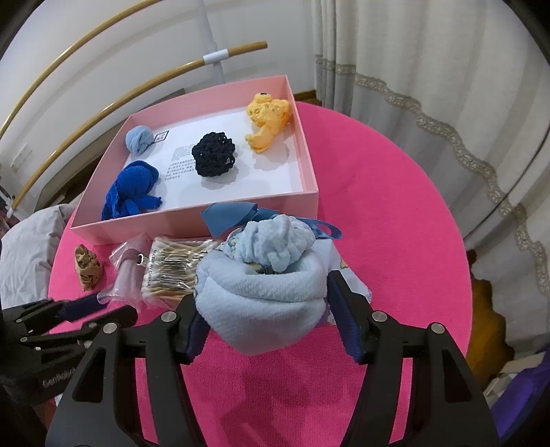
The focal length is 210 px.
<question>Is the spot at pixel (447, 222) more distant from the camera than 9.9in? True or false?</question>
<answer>false</answer>
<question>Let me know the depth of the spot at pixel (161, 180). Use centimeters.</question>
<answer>Somewhere near 24.4cm.</answer>
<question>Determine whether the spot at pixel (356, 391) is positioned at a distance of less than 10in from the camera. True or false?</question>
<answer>true</answer>
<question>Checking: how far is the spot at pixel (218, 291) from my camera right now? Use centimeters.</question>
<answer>About 7.8cm from the camera.</answer>
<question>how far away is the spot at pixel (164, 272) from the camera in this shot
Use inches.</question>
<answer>Around 5.9in.</answer>
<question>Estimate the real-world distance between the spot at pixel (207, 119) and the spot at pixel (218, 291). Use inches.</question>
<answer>That's roughly 12.1in.</answer>
